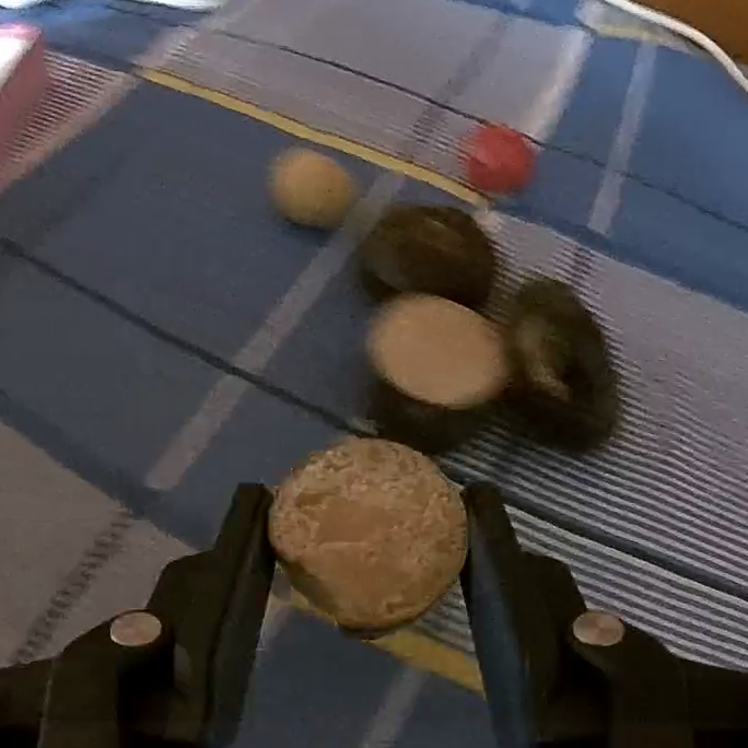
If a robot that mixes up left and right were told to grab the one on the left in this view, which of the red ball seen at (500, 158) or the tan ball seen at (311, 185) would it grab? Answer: The red ball.
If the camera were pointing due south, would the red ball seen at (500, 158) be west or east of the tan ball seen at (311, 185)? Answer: West.
